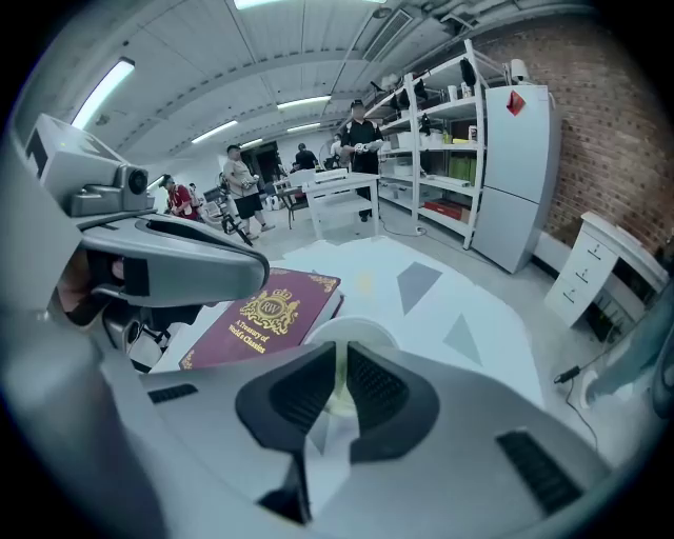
In this image, the depth of the spot at pixel (269, 247) is roughly 8ft.
The camera sees the spot at pixel (264, 248) at a depth of 8ft.
The z-distance from the camera to the spot at pixel (304, 174) is 8ft.
